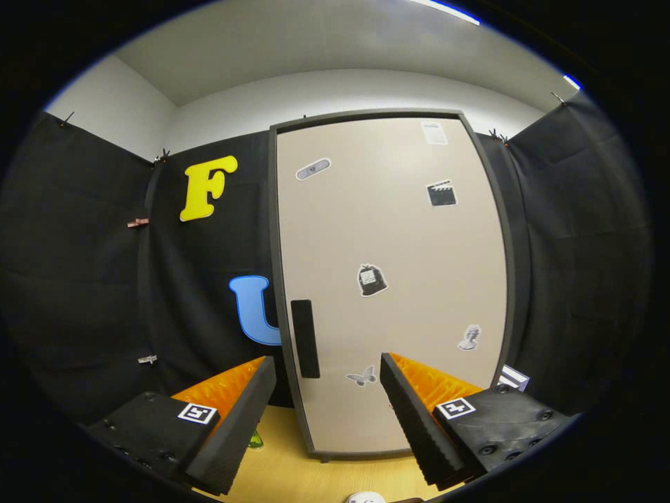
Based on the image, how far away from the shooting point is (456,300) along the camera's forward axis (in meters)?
0.284

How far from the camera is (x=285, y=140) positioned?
1.185 feet

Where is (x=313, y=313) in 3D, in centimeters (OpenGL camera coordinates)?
(-3.0, -10.2, -31.8)

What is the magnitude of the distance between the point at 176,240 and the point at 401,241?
864mm

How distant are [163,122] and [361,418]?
1.734 metres

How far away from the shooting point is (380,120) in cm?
33.5

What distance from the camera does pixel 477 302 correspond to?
0.905 ft

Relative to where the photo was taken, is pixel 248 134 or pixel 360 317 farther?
pixel 248 134

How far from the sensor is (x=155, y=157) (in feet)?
2.698

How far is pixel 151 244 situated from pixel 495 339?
1146 millimetres

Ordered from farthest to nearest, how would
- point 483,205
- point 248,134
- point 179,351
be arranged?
point 248,134, point 179,351, point 483,205

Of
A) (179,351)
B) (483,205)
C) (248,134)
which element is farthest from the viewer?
(248,134)

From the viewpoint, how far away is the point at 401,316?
298 mm

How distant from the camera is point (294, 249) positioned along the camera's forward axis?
33.4 centimetres

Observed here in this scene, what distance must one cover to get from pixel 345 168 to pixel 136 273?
934 mm

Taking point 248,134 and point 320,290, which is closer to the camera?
point 320,290

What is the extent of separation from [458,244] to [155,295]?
3.363 feet

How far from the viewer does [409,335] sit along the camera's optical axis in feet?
0.960

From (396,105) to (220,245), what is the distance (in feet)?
3.740

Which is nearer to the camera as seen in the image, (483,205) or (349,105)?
(483,205)

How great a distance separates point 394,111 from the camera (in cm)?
33.4

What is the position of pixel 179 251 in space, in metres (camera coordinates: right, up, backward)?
(-0.622, 0.009, -0.763)

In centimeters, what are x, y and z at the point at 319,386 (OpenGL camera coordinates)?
(-2.3, -24.6, -30.4)
